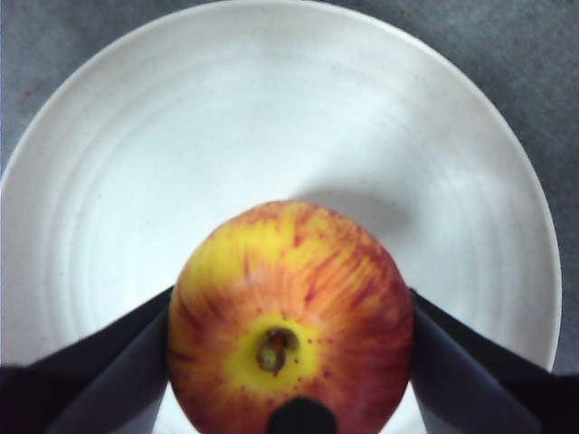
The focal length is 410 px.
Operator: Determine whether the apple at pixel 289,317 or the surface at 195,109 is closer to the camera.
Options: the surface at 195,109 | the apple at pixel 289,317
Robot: the apple at pixel 289,317
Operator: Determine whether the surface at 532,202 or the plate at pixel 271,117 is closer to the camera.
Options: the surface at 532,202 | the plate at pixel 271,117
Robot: the surface at 532,202
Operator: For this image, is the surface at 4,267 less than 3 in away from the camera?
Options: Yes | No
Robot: No
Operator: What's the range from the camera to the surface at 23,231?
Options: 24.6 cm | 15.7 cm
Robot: 15.7 cm
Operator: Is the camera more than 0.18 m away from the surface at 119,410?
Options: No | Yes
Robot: No
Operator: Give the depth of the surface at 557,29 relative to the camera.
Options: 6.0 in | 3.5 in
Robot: 6.0 in
